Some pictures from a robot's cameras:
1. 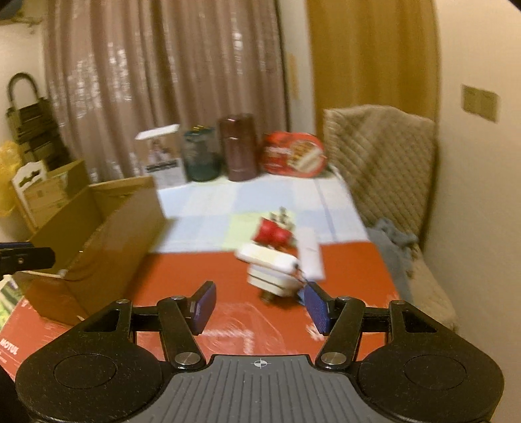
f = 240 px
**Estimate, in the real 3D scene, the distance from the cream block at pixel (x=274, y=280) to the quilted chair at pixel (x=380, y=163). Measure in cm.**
64.9

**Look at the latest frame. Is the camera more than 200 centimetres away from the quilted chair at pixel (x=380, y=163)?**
no

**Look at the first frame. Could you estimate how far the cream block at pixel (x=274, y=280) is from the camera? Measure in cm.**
32.9

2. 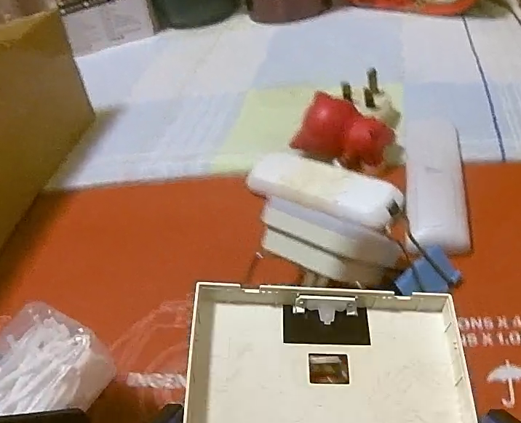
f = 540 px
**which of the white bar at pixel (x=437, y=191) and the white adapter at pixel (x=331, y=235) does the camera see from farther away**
white bar

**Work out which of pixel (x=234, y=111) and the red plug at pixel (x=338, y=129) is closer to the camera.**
red plug at pixel (x=338, y=129)

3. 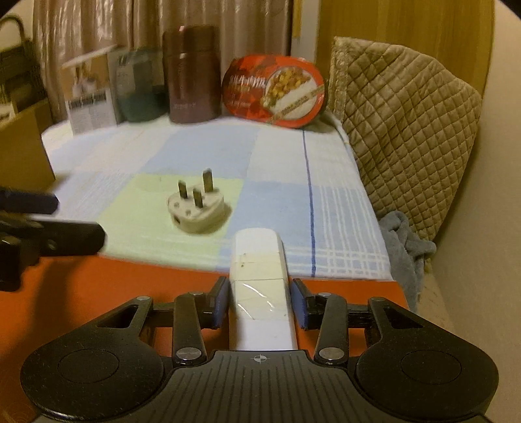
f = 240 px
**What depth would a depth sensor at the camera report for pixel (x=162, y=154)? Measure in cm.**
33.1

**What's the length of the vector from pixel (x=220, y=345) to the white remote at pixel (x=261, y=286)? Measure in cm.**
4.2

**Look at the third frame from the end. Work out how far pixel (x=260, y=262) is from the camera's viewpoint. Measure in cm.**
42.9

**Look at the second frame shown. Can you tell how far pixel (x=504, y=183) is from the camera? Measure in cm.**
35.7

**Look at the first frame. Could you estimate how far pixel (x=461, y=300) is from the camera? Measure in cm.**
64.6

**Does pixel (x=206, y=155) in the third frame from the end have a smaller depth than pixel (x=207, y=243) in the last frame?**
no

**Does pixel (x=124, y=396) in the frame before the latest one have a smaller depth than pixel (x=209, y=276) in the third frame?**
no

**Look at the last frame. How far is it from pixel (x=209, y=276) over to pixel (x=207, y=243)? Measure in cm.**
3.5

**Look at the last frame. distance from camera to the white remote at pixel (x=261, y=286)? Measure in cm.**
13.9

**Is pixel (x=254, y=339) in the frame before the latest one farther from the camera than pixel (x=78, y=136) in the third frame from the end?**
no

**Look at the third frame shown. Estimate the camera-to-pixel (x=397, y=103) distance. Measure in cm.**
40.6

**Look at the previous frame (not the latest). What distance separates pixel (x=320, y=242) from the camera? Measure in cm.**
27.1

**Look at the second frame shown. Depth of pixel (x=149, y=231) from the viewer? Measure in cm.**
39.4

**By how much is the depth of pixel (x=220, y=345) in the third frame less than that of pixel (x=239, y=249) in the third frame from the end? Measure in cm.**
35.4

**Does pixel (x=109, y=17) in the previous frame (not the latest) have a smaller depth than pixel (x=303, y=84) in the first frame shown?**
yes

